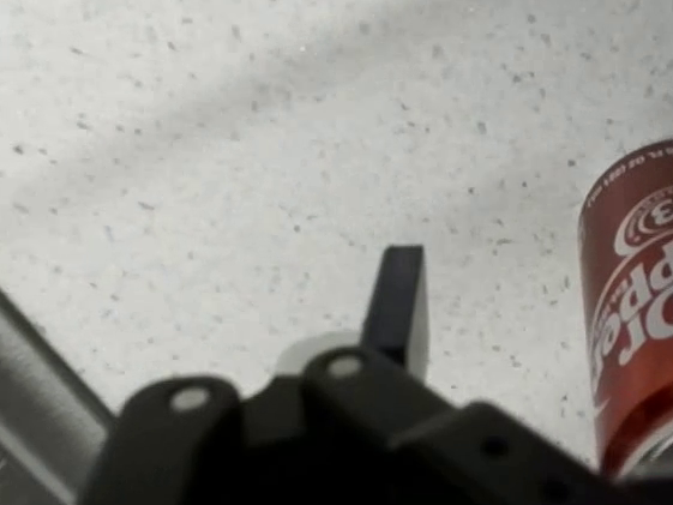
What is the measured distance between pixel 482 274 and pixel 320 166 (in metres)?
0.058

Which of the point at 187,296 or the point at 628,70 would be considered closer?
the point at 628,70

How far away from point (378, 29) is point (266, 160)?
5.1cm

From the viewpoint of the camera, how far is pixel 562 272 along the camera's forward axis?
0.254 metres

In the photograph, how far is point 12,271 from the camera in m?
0.291

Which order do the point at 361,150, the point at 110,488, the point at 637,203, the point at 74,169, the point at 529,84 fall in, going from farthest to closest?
the point at 74,169
the point at 361,150
the point at 529,84
the point at 637,203
the point at 110,488

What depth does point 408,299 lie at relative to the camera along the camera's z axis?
138 mm

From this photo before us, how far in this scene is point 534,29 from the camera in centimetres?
21.7

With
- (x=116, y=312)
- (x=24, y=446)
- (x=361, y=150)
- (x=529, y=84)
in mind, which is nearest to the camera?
(x=529, y=84)

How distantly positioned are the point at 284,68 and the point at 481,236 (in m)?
0.073

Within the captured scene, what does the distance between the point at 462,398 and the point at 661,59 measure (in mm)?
128

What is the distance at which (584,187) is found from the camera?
0.781 ft

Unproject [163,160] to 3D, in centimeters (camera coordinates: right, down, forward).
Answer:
(-4.8, -2.7, 25.9)

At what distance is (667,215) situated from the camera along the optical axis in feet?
0.630

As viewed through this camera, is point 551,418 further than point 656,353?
Yes

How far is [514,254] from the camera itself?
25.4cm

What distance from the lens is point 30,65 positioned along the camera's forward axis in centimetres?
25.1

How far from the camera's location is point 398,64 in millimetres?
230

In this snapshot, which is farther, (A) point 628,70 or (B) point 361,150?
(B) point 361,150

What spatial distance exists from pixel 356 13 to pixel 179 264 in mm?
98

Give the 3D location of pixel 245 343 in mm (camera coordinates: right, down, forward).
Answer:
(-27, 28, 290)

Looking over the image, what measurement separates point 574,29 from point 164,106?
4.46 inches

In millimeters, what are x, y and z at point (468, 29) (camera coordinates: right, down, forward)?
(34, -58, 221)
